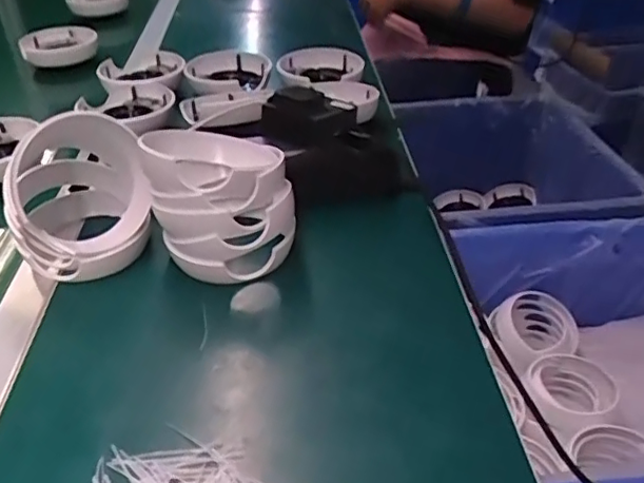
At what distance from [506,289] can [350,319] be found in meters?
0.51

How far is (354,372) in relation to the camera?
0.43 meters

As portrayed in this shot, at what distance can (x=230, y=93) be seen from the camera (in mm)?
795

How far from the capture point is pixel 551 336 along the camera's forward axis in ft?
3.14

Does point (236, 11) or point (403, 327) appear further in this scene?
point (236, 11)

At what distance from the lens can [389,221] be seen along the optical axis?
1.940ft

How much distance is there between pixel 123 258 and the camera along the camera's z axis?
0.53 meters

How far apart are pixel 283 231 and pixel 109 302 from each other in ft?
0.54

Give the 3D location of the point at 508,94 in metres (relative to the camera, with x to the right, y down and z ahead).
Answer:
(0.406, -0.320, 1.325)

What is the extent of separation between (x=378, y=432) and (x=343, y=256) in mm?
180

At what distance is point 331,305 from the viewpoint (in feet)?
1.63

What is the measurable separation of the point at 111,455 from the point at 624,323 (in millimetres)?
851

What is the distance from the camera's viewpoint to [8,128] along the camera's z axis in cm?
72.0

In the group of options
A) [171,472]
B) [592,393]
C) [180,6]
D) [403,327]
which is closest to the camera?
[171,472]

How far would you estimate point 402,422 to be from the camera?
1.332 feet

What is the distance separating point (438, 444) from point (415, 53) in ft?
4.08

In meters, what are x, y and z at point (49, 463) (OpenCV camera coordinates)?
(-0.175, 0.142, 0.381)

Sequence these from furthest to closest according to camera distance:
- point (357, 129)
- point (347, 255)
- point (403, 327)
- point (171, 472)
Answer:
point (357, 129), point (347, 255), point (403, 327), point (171, 472)

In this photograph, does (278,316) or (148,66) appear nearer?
(278,316)

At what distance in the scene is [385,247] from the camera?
1.848 ft

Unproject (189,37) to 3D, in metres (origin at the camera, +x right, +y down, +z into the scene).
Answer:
(-0.333, -0.512, 1.505)

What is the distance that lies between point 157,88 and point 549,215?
0.59m

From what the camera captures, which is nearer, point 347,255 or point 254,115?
point 347,255
